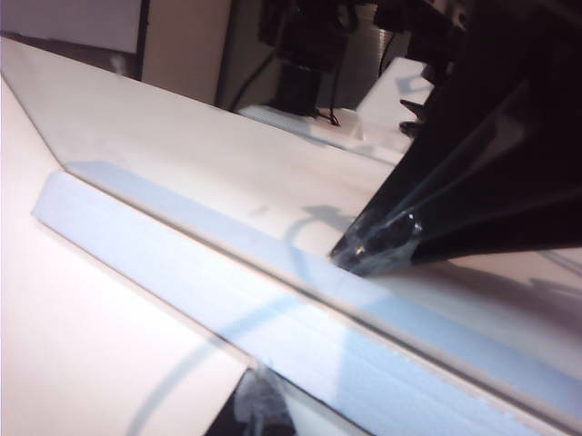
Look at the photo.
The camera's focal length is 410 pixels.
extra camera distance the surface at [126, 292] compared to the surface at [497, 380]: 2.8 cm
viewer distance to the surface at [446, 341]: 8.9 cm
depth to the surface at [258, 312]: 9.8 cm
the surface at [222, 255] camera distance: 10.5 cm
